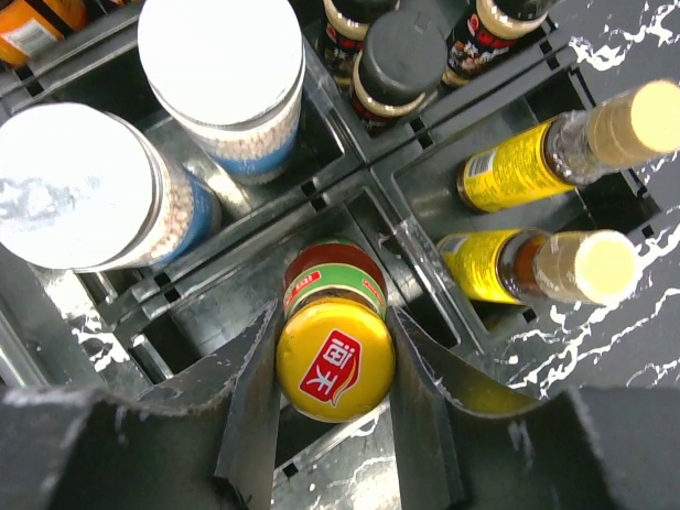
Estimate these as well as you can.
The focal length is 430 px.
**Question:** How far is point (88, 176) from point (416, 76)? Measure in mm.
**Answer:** 143

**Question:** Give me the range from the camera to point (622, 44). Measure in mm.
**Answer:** 331

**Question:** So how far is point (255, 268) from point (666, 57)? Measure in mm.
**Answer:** 357

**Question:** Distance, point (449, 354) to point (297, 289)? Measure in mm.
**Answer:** 59

